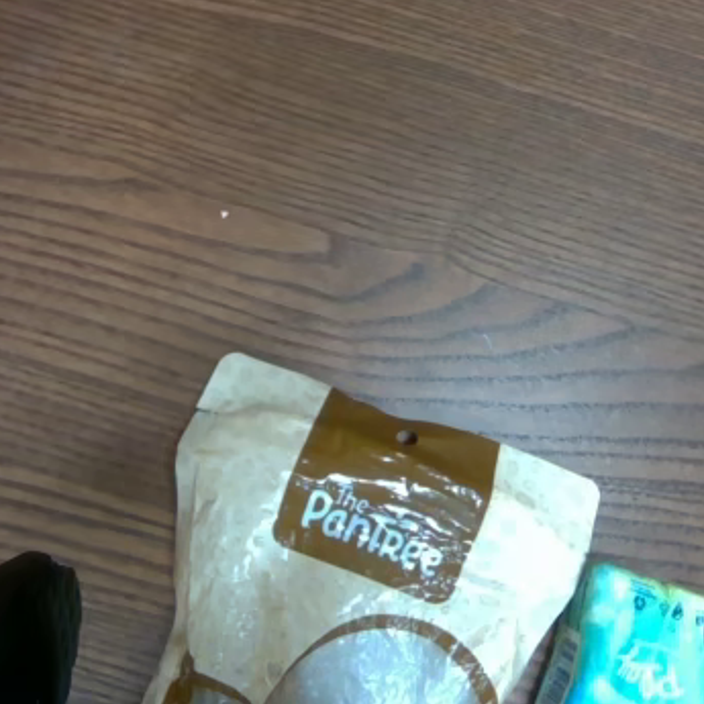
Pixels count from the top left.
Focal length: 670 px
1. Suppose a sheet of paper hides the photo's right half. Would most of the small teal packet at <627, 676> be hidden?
yes
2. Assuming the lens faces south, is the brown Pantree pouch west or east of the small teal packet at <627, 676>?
east
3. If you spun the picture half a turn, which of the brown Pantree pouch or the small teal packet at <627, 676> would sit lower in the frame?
the brown Pantree pouch
